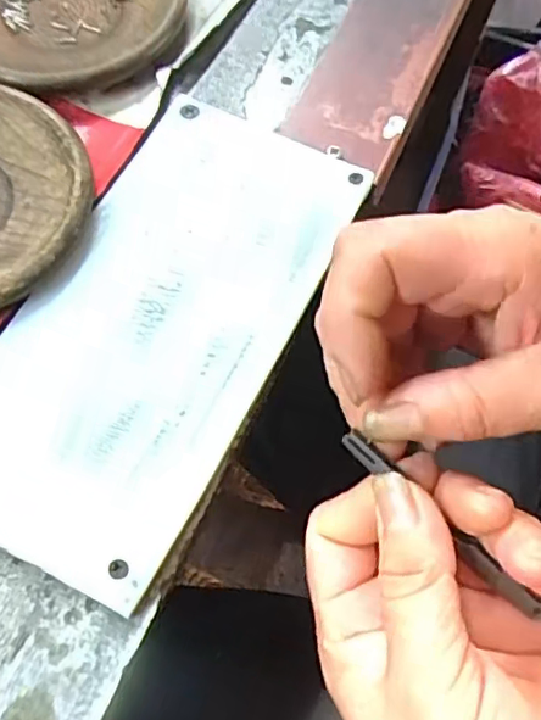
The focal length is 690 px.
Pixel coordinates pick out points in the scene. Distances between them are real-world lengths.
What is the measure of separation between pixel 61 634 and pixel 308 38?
281 mm

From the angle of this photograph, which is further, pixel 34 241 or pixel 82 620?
pixel 34 241

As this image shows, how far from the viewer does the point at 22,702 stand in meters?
0.210

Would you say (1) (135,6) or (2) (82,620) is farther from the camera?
(1) (135,6)

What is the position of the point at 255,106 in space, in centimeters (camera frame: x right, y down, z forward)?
(-0.7, -11.4, 31.2)

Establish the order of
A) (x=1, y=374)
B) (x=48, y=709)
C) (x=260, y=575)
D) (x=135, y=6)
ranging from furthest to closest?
(x=260, y=575) > (x=135, y=6) > (x=1, y=374) > (x=48, y=709)

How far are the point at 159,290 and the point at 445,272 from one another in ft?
0.396

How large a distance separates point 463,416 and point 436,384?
0.012 meters

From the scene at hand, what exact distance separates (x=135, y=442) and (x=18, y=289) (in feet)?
0.232

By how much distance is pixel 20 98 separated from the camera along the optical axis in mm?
282

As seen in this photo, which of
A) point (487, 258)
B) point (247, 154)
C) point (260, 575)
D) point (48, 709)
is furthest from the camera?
point (260, 575)

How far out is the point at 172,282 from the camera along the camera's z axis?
0.865 ft

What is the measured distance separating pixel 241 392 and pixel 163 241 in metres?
0.069

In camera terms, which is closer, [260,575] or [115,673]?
[115,673]

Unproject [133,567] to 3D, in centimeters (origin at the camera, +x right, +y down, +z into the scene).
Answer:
(-4.4, 6.7, 22.1)

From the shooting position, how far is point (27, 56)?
307mm

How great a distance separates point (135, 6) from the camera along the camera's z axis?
323 millimetres

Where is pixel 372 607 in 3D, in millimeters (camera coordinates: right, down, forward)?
(30, 74, 207)

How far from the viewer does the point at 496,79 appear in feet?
3.462

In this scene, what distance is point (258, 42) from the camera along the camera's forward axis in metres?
0.331

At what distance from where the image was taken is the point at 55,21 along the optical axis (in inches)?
12.57

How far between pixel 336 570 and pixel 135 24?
0.848 ft

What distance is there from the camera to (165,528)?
0.755 feet
